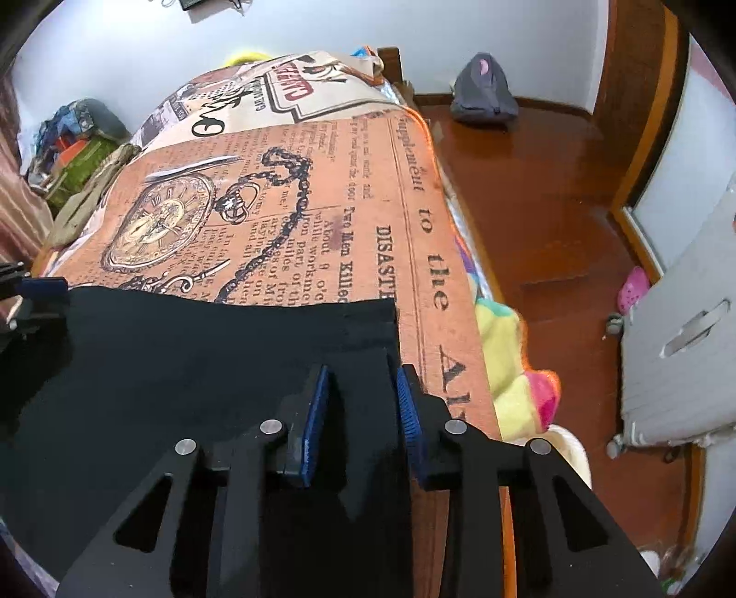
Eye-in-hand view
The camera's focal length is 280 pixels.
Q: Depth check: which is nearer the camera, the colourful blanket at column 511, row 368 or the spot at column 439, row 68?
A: the colourful blanket at column 511, row 368
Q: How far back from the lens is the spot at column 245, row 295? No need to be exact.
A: Estimated at 17 centimeters.
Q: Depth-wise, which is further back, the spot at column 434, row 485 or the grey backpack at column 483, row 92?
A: The grey backpack at column 483, row 92 is farther.
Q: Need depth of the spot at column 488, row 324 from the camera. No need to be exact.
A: I'd say 19 centimeters.
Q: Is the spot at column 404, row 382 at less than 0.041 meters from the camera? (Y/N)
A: N.
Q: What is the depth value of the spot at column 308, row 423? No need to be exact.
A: Around 8 centimeters.
